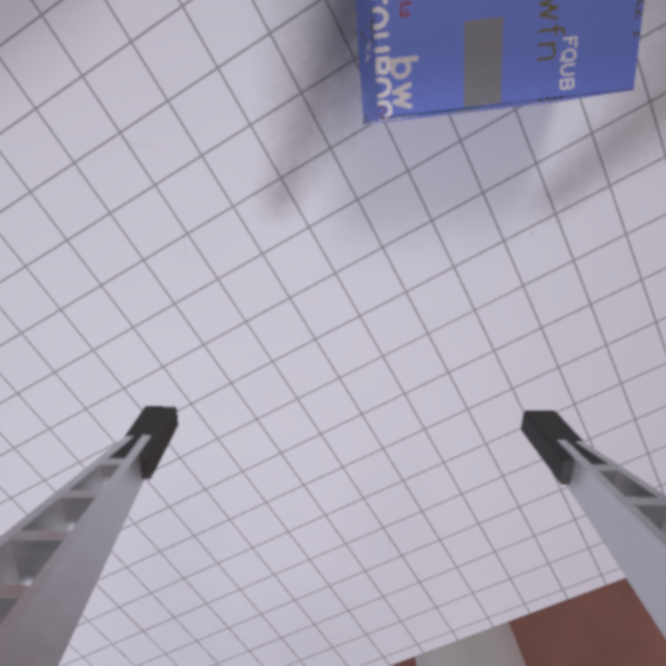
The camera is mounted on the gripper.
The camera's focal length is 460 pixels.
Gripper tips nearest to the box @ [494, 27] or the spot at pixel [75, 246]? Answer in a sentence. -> Closer one's the box @ [494, 27].
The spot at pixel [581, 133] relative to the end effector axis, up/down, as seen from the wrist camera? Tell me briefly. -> A correction of 3.2 in up.
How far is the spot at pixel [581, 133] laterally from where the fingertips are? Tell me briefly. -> Close to 4.2 in right.
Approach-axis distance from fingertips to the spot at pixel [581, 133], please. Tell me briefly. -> 3.9 in from the fingertips.
